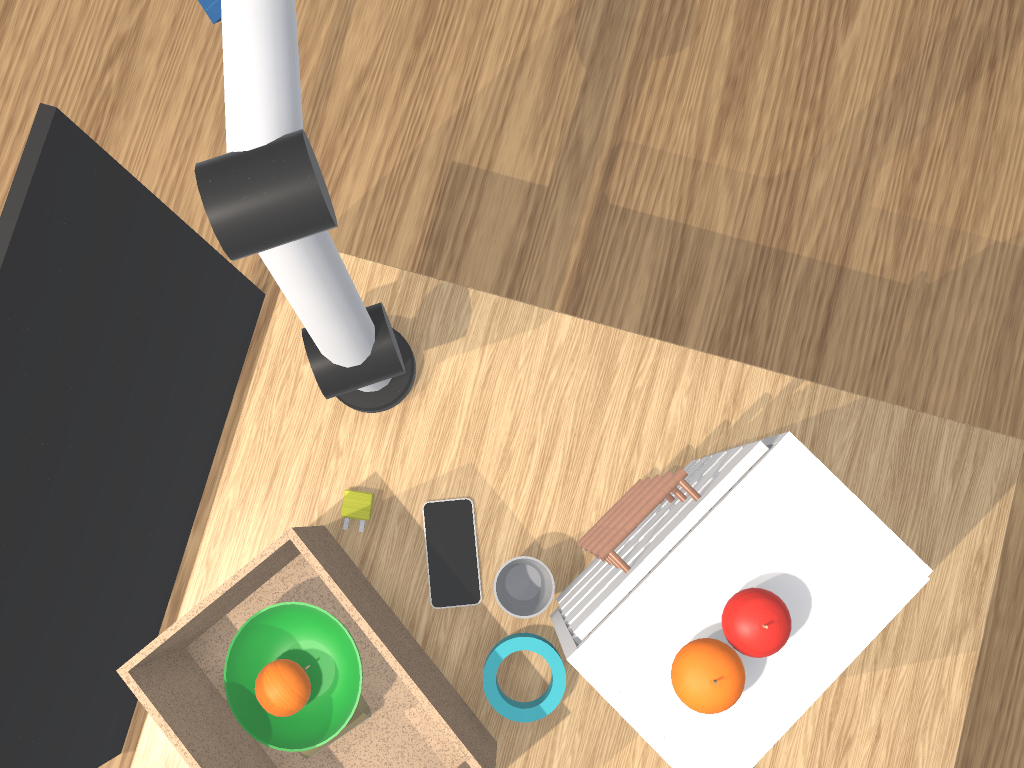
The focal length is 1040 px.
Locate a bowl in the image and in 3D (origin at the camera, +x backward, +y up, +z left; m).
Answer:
[305, 647], at (-1.381, -0.349, 0.274)

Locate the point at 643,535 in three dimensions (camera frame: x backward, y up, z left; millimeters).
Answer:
(-1202, -175, -152)

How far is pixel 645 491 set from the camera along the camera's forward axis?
1236mm

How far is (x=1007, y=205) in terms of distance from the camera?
2242 millimetres

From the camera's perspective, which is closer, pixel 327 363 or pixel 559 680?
pixel 327 363

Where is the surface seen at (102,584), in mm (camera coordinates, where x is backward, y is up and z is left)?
(-1746, -336, 687)

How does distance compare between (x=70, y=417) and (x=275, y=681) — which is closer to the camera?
(x=275, y=681)

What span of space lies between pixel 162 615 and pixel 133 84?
1142 mm

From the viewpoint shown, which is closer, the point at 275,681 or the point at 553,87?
the point at 275,681

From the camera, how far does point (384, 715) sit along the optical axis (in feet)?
4.660

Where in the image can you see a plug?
(357, 507)

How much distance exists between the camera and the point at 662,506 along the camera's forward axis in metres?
1.291

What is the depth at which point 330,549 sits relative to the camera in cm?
136.1

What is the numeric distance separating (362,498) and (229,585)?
0.858ft

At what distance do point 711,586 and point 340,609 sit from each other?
2.027 feet

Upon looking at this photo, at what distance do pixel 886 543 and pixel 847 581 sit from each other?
2.11 inches

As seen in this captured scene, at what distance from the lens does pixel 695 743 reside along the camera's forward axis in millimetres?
991

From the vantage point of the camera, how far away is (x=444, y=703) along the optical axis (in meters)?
1.285

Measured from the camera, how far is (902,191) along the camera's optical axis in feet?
7.368
